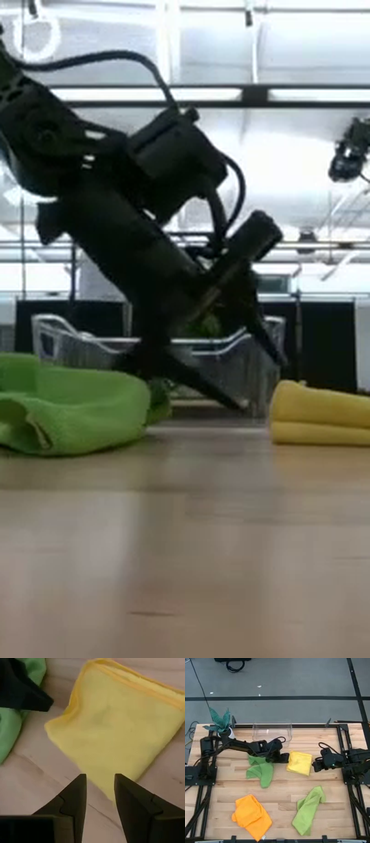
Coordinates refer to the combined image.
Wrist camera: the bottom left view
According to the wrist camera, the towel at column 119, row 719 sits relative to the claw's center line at 0.7 inches up.
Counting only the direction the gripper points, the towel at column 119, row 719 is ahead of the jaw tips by 5.4 inches.
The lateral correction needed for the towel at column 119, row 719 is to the right.
